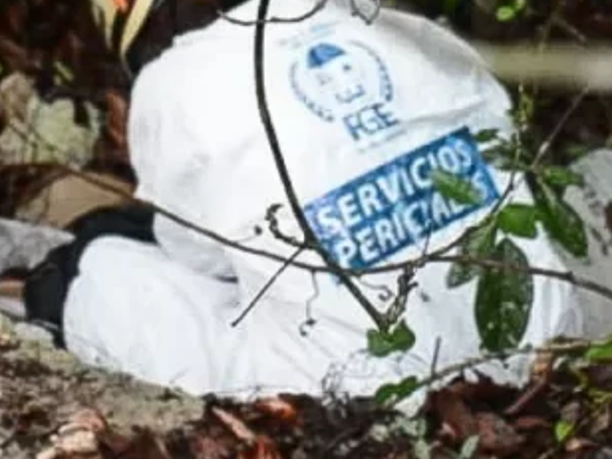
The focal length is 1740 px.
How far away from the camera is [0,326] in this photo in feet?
8.81

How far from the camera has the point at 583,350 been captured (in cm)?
223

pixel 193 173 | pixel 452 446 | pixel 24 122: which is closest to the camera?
pixel 452 446

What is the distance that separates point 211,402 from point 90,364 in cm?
30

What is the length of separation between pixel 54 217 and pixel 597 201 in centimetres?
109

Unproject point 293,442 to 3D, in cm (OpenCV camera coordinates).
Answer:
(-2, 29, 236)

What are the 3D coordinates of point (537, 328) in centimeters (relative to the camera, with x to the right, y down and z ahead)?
(34, 14, 259)

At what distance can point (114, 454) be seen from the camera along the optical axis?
2.28 meters

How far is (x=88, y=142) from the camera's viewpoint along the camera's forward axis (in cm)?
369

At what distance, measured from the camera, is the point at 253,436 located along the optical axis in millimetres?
2344

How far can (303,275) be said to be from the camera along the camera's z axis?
2536 millimetres

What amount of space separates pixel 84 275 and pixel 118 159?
31.2 inches

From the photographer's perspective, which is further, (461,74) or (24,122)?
(24,122)

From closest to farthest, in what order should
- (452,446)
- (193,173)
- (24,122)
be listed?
(452,446), (193,173), (24,122)

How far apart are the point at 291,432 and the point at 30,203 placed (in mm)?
1265

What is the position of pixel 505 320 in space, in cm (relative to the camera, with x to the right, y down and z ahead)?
(23, 10, 204)

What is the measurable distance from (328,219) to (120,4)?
77cm

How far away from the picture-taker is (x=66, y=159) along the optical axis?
3670 millimetres

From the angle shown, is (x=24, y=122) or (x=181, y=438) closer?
(x=181, y=438)

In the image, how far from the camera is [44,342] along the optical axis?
271 centimetres

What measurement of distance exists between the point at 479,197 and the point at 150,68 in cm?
81

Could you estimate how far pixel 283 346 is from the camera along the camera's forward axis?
2.57 metres

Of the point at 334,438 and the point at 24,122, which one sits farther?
the point at 24,122
